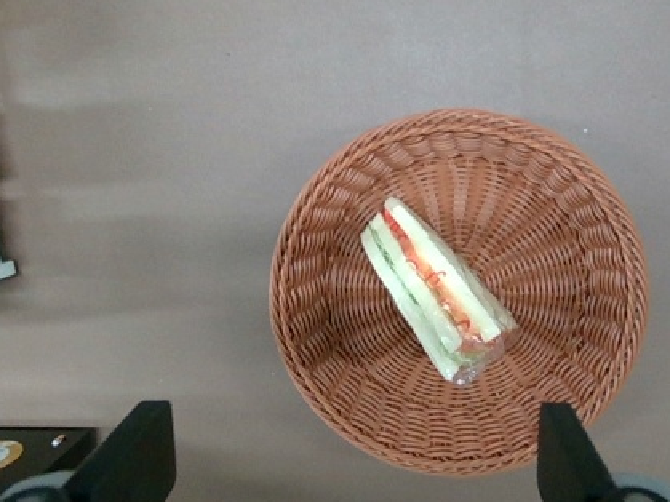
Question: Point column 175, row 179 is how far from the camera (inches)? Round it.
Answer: 22 in

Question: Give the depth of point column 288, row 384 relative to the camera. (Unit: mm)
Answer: 576 mm

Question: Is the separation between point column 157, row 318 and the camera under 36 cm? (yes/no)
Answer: No

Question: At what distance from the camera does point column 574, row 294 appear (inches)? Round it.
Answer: 20 in

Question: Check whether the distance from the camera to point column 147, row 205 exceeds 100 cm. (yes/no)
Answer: No

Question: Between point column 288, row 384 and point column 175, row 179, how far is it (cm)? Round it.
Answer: 21 cm

